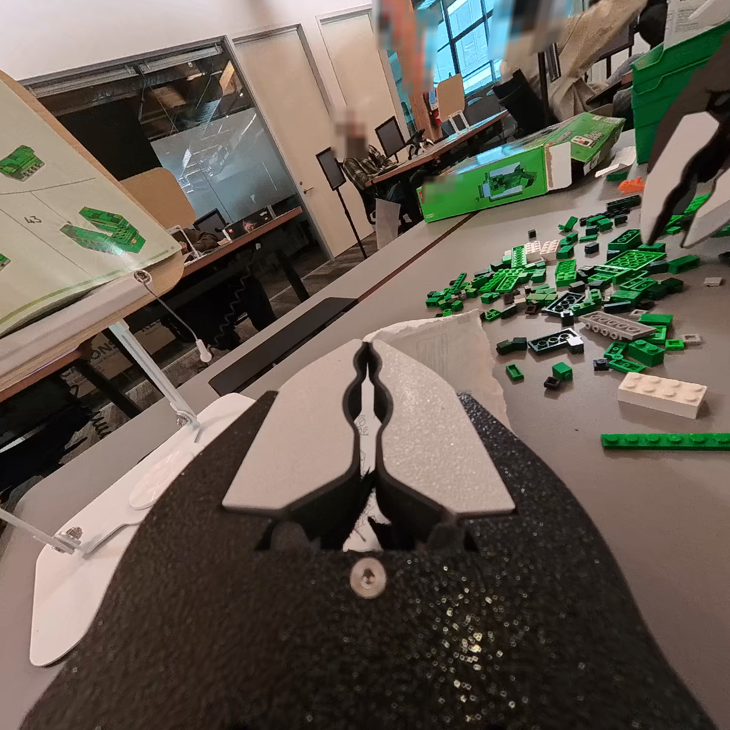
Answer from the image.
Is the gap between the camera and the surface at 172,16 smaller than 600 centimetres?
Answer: Yep.
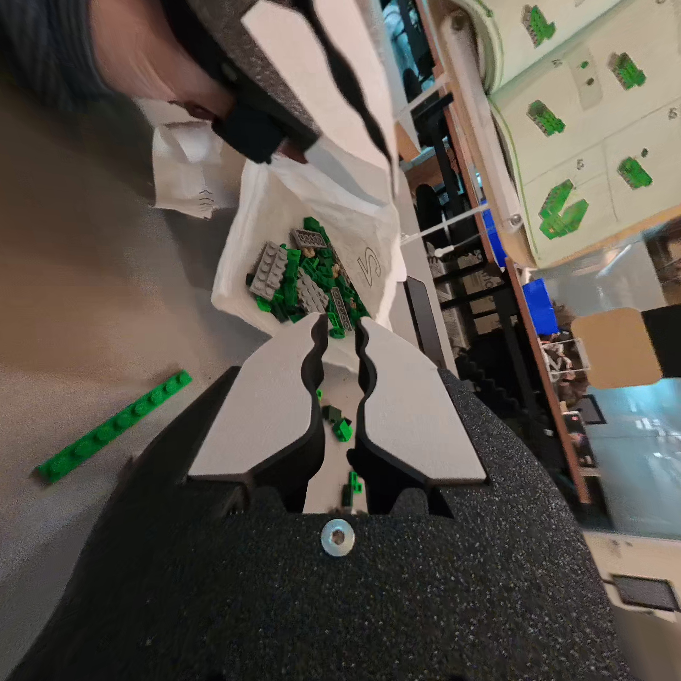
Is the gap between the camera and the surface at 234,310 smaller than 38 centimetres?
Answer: Yep.
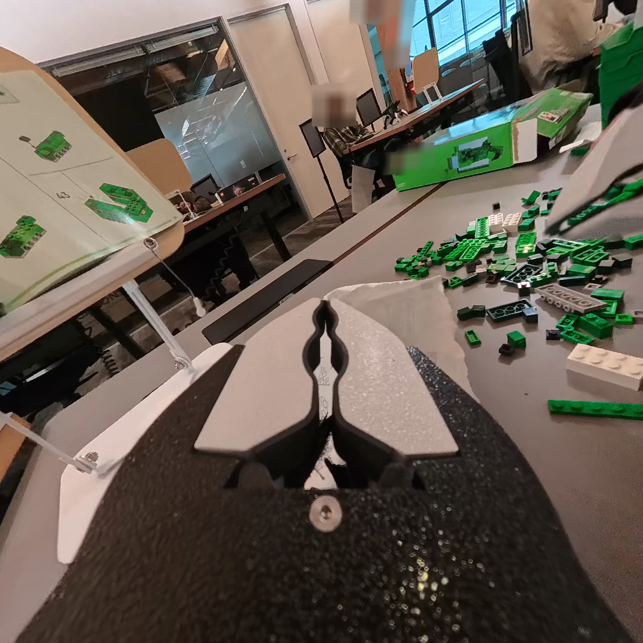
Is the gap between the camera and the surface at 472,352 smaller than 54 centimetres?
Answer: Yep.
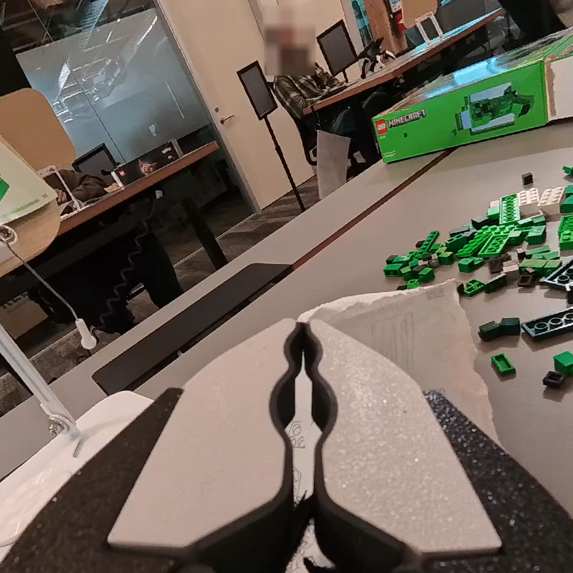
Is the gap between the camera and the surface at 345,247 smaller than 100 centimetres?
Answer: Yep.
